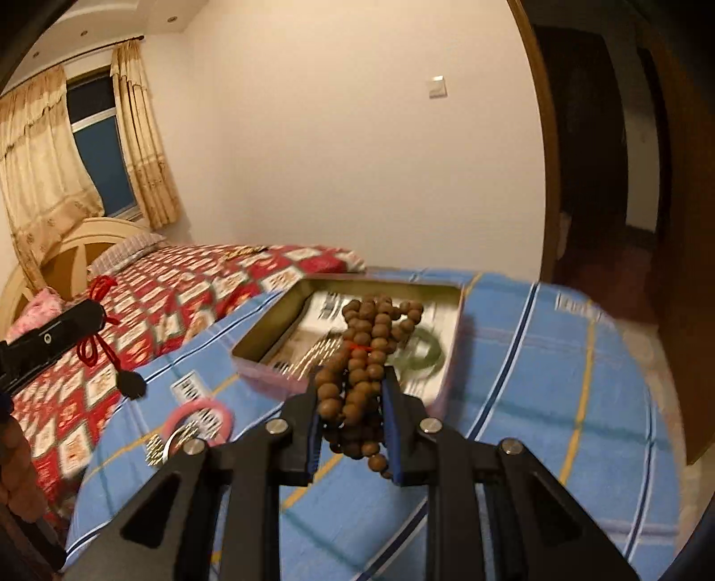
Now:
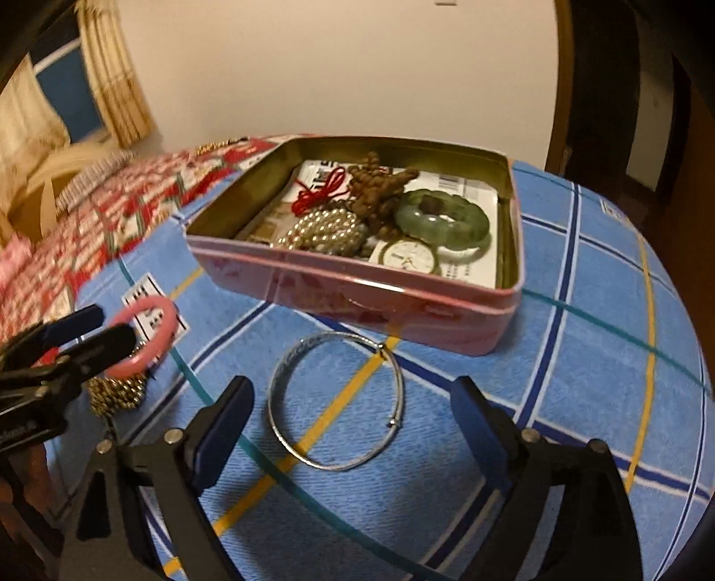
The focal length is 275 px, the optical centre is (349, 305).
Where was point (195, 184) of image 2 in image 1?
[226, 296]
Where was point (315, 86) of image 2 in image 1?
[329, 187]
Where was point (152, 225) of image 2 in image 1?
[192, 329]
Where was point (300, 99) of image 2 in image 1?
[316, 200]
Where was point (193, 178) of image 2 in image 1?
[224, 289]
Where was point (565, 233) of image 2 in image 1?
[512, 337]
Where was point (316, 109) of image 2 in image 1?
[331, 210]
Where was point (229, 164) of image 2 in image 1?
[254, 280]
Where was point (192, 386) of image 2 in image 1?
hidden
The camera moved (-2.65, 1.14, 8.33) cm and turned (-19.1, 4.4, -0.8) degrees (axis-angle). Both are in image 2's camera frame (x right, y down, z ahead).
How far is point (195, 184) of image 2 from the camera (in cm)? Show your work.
Match in image 1: (226, 296)
Lens distortion: too large to triangulate
Estimated depth: about 33.6 cm
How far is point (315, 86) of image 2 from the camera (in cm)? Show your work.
Match in image 1: (329, 187)
Lens distortion: too large to triangulate
Estimated depth: about 106.5 cm
